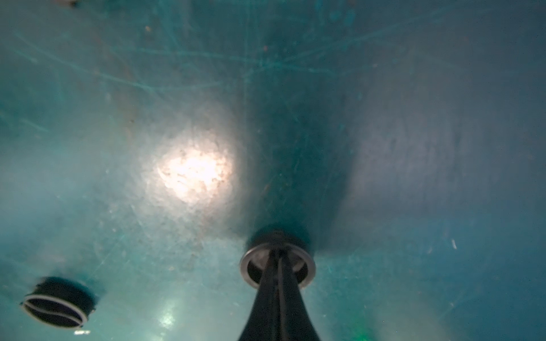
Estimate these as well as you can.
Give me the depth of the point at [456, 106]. 6.2 centimetres
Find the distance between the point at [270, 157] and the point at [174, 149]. 3.5 centimetres
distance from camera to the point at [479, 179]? 7.4 centimetres
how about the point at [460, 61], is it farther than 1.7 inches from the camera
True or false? True
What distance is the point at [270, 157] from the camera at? 7.1 centimetres
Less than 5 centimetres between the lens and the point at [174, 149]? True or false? False
